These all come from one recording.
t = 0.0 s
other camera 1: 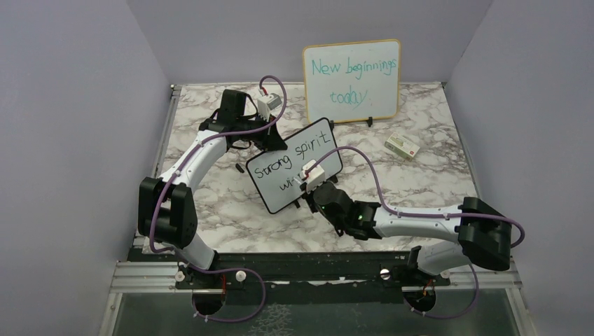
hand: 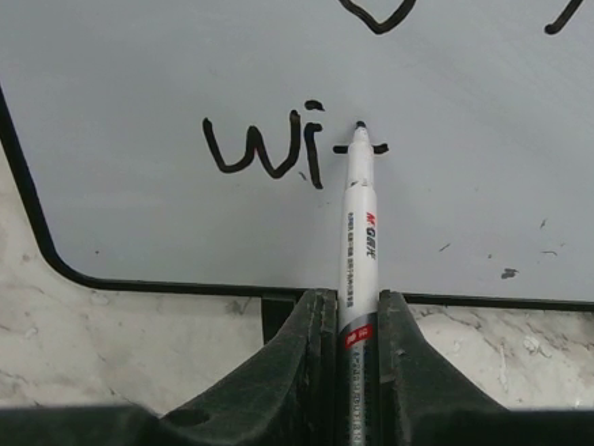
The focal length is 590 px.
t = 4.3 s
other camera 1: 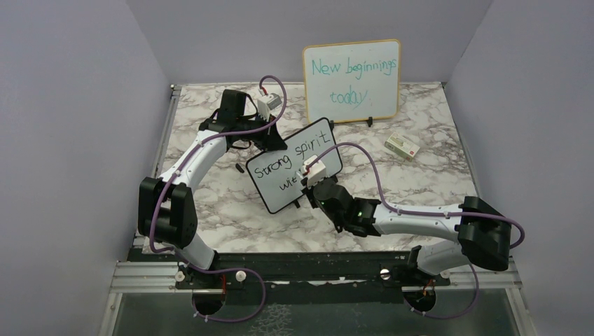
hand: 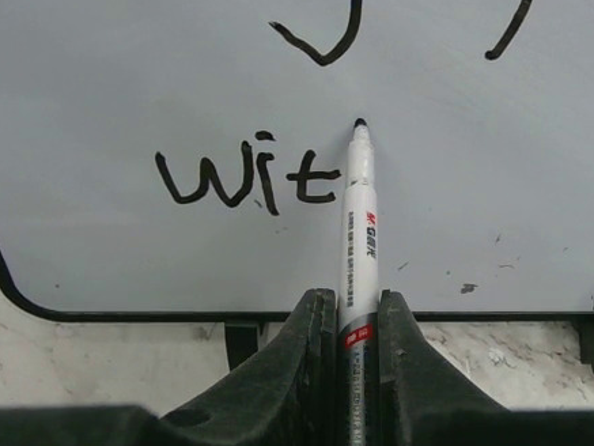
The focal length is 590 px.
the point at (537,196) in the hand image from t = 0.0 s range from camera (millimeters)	205
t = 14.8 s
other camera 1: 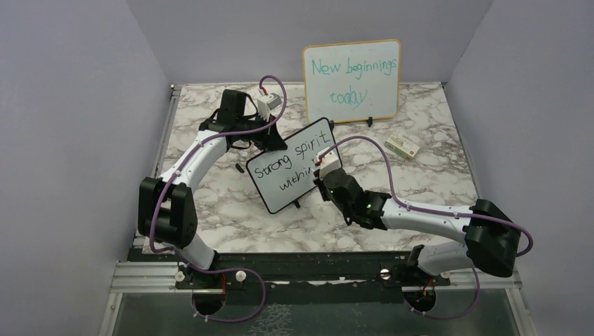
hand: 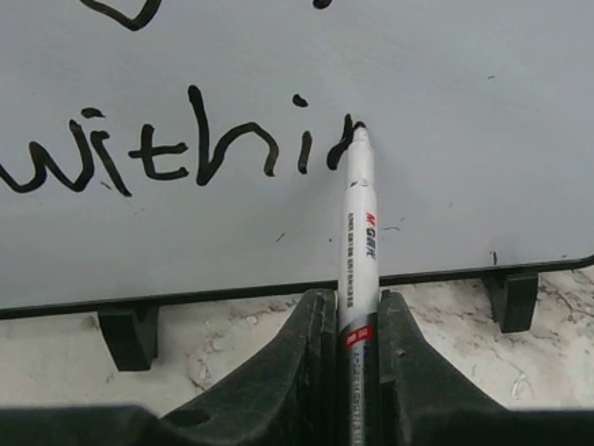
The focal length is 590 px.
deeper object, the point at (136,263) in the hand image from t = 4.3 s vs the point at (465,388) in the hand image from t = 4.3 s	point at (136,263) in the hand image from t = 4.3 s
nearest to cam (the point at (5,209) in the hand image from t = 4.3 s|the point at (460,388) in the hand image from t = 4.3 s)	point at (460,388) in the hand image from t = 4.3 s
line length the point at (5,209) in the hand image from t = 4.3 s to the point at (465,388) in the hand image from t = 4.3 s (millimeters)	183
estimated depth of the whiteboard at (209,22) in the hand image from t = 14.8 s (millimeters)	168
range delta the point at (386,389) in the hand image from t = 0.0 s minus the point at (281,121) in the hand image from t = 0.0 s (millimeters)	-112
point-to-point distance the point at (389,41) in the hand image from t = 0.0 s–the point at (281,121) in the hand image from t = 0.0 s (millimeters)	44
